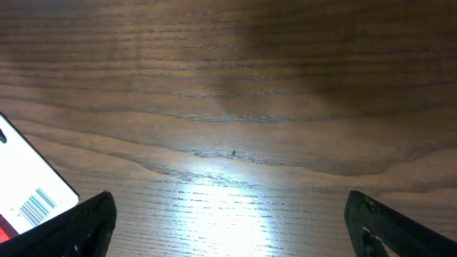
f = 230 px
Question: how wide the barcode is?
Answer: 2cm

